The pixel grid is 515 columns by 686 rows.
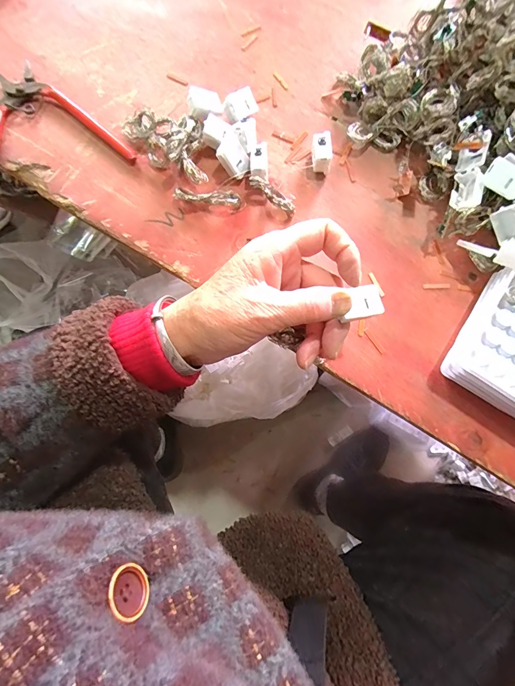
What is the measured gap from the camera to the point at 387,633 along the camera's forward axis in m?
0.31

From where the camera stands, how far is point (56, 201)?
29.3cm

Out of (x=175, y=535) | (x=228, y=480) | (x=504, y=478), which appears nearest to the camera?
(x=175, y=535)

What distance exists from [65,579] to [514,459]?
0.29 meters

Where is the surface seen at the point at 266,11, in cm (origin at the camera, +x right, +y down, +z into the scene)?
(0.9, -33.4, 34.2)

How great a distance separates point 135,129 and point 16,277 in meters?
0.58

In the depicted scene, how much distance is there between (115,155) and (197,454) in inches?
23.94

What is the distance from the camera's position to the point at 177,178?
29.2 cm

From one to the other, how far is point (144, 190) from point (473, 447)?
13.03 inches

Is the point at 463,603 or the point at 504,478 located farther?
the point at 463,603

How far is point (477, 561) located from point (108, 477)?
341 millimetres

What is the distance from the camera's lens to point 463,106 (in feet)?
0.89

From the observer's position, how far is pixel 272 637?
19.6 cm

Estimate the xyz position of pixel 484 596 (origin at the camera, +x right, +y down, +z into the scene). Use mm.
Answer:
(195, 217, 291)

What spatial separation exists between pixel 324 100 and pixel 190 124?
5.06 inches

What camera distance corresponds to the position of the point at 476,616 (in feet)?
0.94

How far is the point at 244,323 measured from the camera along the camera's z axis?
191 millimetres

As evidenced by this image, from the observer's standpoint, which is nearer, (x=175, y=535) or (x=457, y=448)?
(x=175, y=535)

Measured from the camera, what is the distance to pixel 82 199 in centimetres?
29.3

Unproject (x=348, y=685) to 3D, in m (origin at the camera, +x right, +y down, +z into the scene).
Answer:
(0.076, 0.287, 0.285)

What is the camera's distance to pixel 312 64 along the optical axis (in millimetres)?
323

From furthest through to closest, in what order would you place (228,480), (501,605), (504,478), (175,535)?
1. (228,480)
2. (501,605)
3. (504,478)
4. (175,535)

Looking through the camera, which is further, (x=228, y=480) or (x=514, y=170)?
(x=228, y=480)
